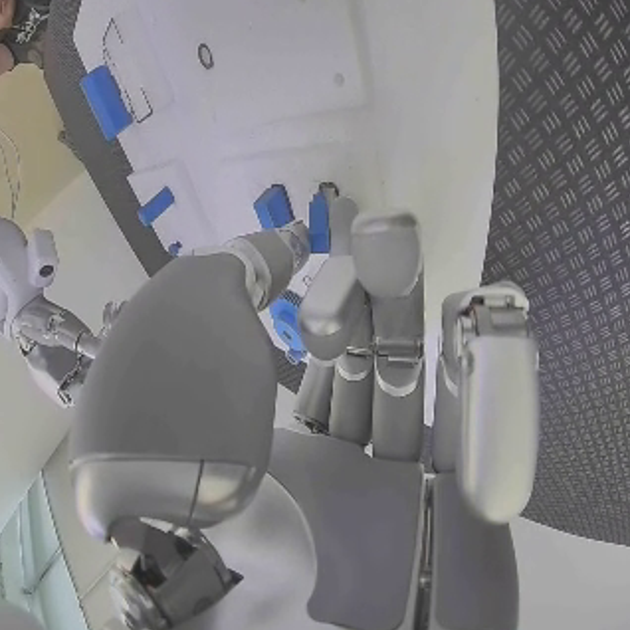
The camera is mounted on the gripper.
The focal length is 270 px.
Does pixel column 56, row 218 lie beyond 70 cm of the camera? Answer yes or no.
yes
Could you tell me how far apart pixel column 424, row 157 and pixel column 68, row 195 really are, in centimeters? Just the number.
165.6
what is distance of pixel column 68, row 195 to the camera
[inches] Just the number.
38.5
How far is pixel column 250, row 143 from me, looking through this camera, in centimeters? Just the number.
14.2
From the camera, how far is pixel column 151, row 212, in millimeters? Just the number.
211
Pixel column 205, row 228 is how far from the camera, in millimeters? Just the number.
234
